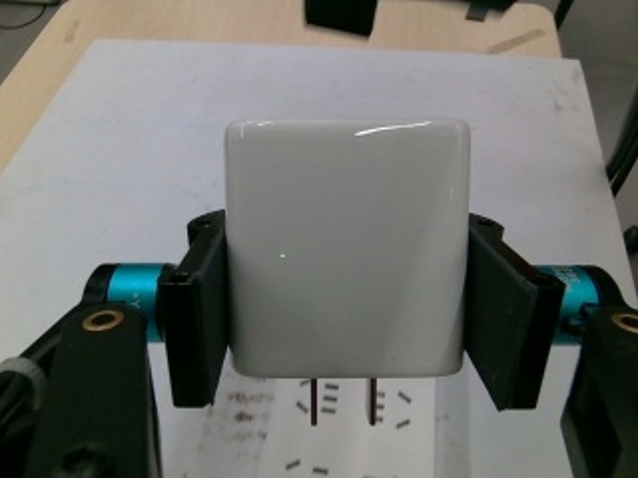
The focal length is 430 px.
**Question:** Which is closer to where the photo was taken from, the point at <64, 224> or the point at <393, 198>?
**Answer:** the point at <393, 198>

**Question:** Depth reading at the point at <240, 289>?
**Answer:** about 3.5 inches

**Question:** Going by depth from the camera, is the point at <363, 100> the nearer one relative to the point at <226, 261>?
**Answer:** no

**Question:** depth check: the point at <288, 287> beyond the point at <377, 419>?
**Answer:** no

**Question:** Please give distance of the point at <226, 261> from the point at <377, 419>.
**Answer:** about 6.9 inches

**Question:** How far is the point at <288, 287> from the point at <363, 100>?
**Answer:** about 13.4 inches

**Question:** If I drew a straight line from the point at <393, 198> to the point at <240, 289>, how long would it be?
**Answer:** about 1.4 inches

